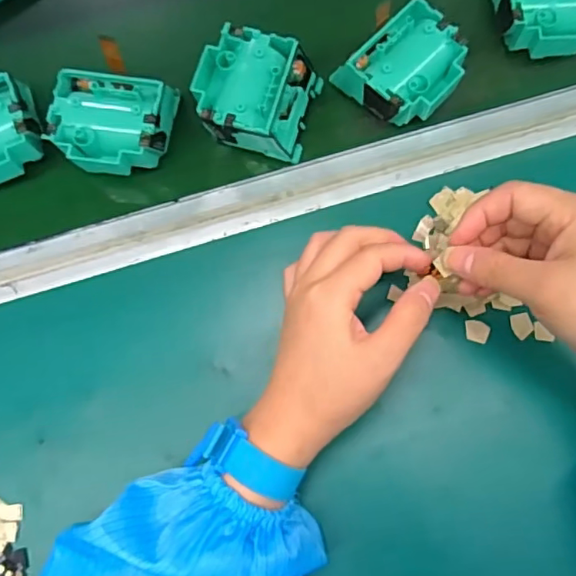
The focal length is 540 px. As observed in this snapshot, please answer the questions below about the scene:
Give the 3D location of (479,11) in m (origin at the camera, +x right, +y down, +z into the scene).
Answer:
(0.152, -0.215, 0.426)

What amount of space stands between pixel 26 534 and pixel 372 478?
0.230 meters

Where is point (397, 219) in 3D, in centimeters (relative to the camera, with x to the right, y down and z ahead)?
(8.1, -4.9, 39.1)

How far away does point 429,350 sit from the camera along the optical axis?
37.2 centimetres

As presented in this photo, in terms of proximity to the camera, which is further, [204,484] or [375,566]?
[375,566]

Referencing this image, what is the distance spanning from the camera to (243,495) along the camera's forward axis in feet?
0.961

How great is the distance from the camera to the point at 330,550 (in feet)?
1.173

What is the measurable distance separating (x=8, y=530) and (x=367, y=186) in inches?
13.22

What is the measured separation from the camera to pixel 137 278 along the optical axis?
1.299ft

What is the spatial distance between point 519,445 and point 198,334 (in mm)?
234

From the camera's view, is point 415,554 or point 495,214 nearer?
point 495,214

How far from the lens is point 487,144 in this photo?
0.395 m

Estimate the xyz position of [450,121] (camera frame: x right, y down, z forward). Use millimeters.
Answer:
(124, -125, 408)

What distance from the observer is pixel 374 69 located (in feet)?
1.252

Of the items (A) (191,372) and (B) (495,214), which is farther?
(A) (191,372)

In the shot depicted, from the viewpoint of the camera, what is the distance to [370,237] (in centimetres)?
33.1

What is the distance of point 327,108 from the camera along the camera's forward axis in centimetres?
42.2

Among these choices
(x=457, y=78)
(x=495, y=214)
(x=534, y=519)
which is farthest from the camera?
(x=457, y=78)

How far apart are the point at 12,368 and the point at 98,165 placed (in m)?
0.153

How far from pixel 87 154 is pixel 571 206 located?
1.029 feet

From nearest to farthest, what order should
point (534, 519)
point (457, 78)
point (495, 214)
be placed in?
1. point (495, 214)
2. point (534, 519)
3. point (457, 78)

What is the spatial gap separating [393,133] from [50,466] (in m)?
0.337

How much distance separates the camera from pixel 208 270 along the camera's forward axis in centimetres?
39.6
